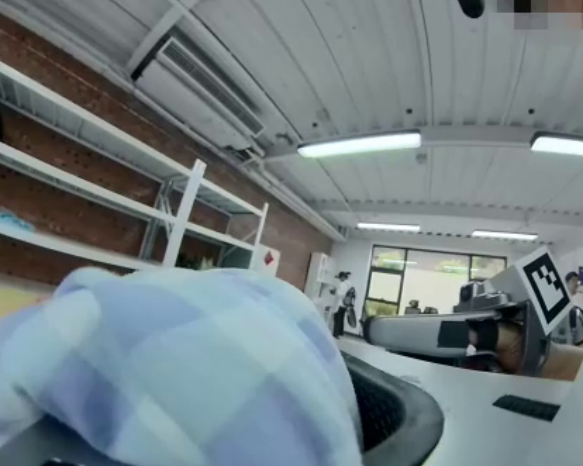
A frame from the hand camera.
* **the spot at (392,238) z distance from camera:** 5.59 m
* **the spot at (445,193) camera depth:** 2.96 m
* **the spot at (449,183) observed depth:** 2.66 m
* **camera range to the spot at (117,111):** 1.59 m
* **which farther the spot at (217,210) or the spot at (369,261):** the spot at (369,261)
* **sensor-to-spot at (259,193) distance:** 3.49 m
